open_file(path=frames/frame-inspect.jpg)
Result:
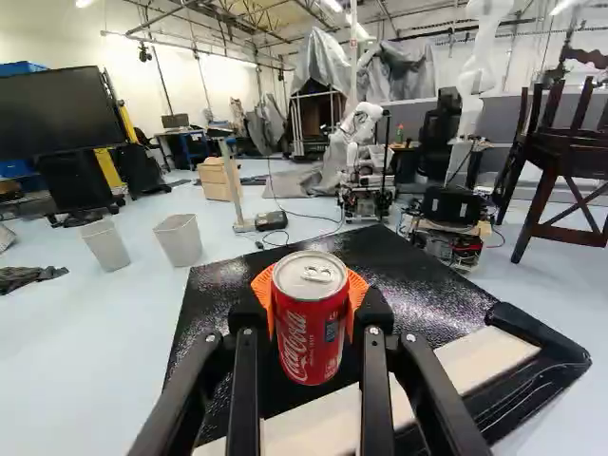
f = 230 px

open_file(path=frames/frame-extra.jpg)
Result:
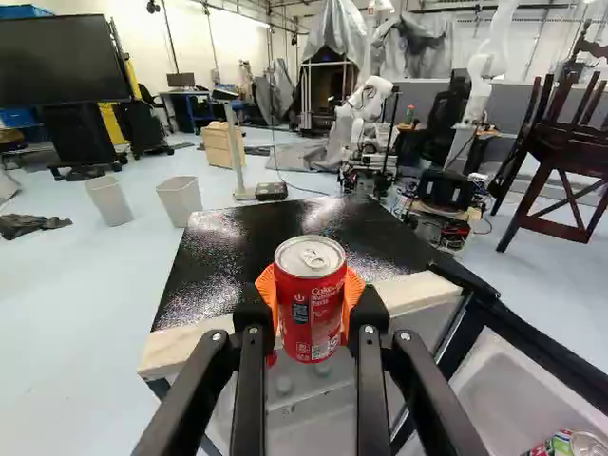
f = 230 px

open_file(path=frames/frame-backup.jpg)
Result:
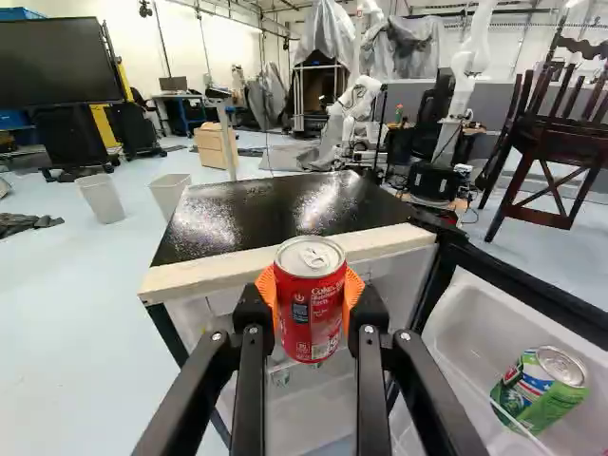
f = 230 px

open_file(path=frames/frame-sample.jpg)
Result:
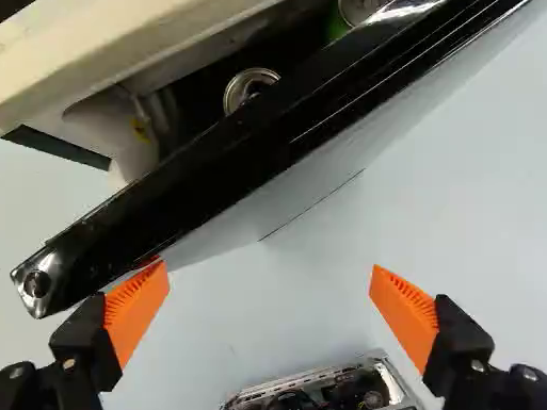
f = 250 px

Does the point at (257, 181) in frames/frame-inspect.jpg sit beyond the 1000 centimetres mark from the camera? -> No.
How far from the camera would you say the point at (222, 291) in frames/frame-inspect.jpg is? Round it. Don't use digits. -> Forty centimetres.
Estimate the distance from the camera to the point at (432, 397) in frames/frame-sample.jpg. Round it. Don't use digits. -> Seventy-eight centimetres.
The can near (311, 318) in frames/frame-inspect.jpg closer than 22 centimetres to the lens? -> Yes.
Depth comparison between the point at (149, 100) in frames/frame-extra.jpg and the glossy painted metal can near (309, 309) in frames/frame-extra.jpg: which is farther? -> The point at (149, 100) in frames/frame-extra.jpg.
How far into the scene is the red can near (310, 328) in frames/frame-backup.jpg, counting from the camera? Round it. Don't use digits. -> Nineteen centimetres.
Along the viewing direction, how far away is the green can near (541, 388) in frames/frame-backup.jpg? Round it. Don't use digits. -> Twenty-four centimetres.
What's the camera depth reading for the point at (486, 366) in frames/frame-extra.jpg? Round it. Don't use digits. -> Thirty-one centimetres.
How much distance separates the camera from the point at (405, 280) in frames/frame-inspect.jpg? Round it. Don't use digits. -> Thirty-nine centimetres.
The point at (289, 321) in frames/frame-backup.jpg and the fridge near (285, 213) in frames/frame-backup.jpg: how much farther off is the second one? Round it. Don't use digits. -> Twenty-six centimetres.
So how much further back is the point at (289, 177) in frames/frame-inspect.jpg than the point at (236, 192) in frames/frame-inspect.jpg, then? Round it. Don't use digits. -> One hundred sixty-two centimetres.
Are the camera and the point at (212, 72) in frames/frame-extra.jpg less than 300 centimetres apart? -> No.
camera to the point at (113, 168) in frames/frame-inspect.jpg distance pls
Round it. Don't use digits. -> Three hundred ninety-three centimetres.
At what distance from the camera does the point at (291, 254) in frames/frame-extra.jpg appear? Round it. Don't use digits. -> Eighteen centimetres.
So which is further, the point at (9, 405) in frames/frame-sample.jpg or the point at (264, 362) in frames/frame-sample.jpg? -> The point at (264, 362) in frames/frame-sample.jpg.
